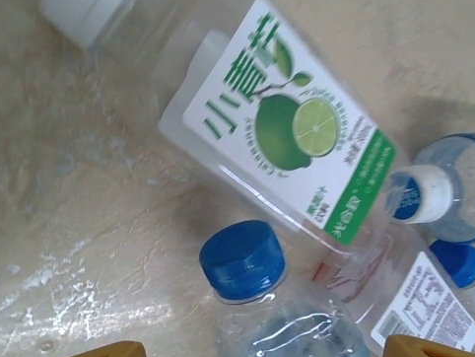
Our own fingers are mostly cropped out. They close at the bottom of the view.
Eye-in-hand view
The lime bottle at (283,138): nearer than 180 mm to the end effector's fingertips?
yes

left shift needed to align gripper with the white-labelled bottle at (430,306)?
no

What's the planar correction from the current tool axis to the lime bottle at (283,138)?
0.008 m to the right and 0.034 m up

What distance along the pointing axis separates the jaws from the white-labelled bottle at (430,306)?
around 0.102 m

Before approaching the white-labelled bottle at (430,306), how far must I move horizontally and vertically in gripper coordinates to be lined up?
0.095 m to the right and 0.069 m down

